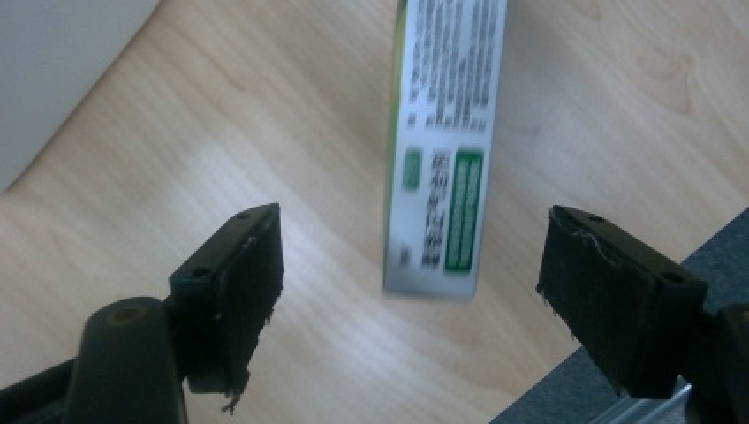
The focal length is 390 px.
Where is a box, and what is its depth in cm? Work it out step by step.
Position in the image: (447, 140)
Edges: (391, 141), (490, 151)
Span in pixels = sqrt((490 - 391)**2 + (151 - 141)**2) = 100 px
True span ~ 2.8 cm
Distance = focal length * true span / span in pixels = 390 * 2.8 / 100 = 10.9 cm
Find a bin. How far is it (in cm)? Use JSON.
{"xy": [53, 71], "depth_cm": 16.2}
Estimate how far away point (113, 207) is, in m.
0.202
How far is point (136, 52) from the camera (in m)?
0.191
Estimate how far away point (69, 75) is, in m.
0.170
